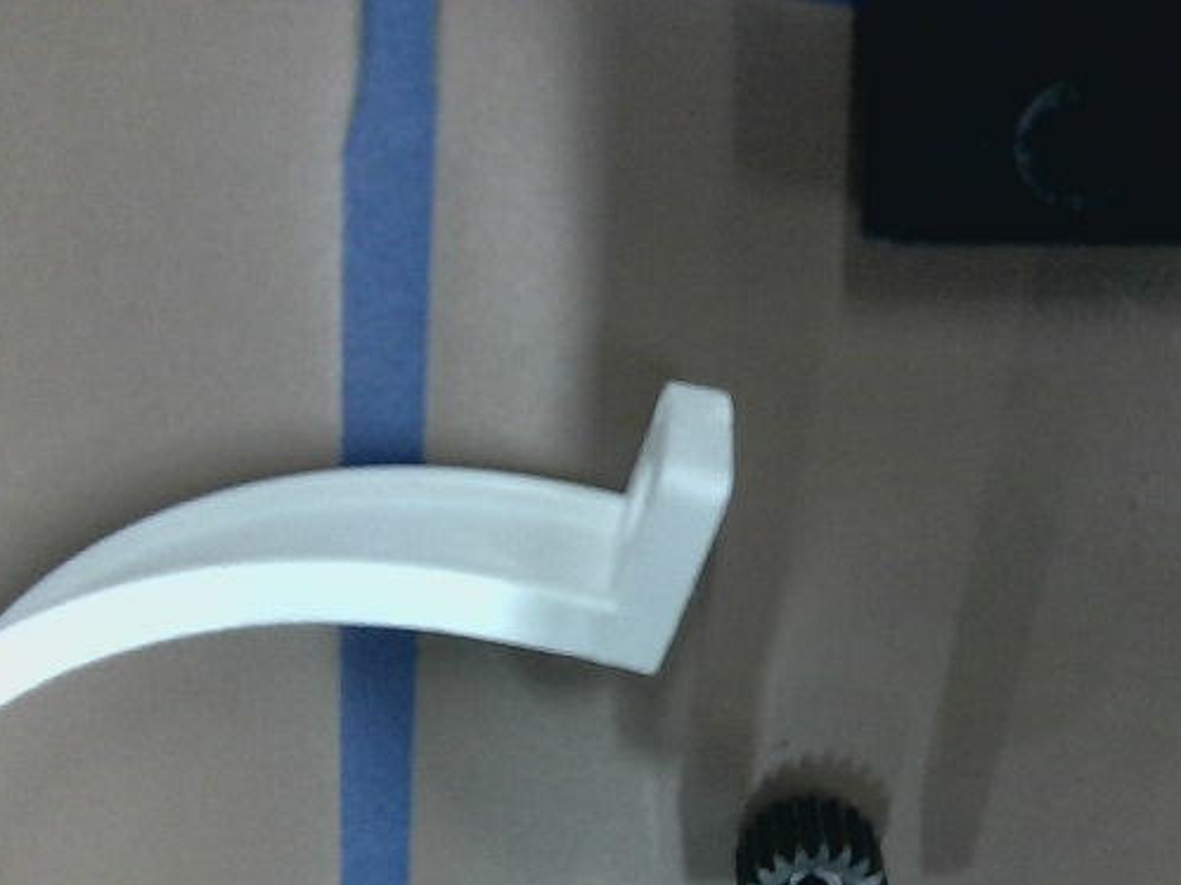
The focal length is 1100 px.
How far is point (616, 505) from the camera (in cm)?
13.4
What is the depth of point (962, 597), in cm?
14.8
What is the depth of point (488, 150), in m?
0.121
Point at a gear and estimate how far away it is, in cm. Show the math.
Pixel: (810, 871)
Edges: (739, 878), (883, 870)
Apparent size = √((883 − 739)² + (878 − 870)²) = 144 px
Physical size ≈ 2.0 cm
Depth = focal length × physical size ÷ apparent size = 1100 × 2.0 ÷ 144 = 15.3 cm
